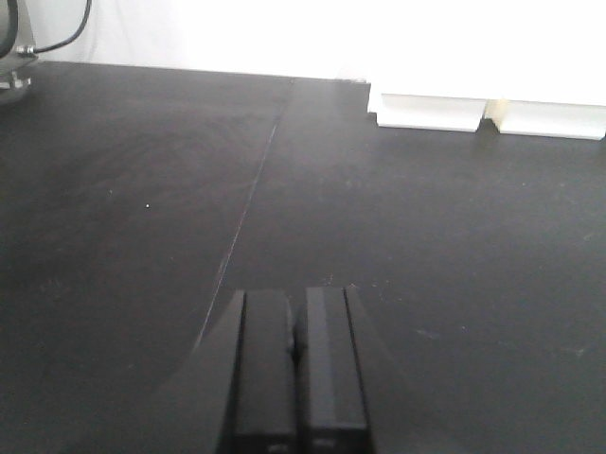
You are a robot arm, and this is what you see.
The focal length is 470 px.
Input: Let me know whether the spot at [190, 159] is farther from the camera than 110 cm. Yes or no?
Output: No
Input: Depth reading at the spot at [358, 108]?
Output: 67.9 cm
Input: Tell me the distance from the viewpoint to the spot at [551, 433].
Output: 25.8 cm
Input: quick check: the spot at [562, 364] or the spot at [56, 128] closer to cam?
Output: The spot at [562, 364]
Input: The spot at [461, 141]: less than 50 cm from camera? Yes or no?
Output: No
